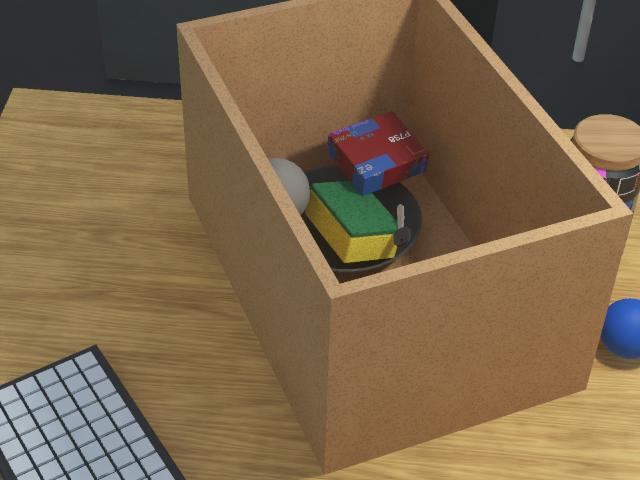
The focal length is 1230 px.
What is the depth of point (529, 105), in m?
1.07
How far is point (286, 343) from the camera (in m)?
1.06
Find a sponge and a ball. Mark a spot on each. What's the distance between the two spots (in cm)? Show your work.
Sponge: at (352, 222), depth ≈ 118.0 cm
Ball: at (622, 328), depth ≈ 111.9 cm
Offset in the image plane ≈ 26.3 cm
Depth offset = 118.0 - 111.9 = 6.1 cm
Total distance = sqrt(offset in the image plane^2 + depth offset^2) = sqrt(26.3^2 + 6.1^2) = 27.0 cm
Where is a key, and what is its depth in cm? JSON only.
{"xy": [401, 232], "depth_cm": 118.1}
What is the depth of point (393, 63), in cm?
127.3
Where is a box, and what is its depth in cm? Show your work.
Pixel: (377, 153)
Opposite edges: (339, 167), (415, 138)
Apparent size = sqrt((415 - 339)^2 + (167 - 138)^2) = 81 px
Actual size ≈ 8.3 cm
Distance from the camera = focal length * actual size / apparent size = 1230 * 8.3 / 81 = 126.0 cm
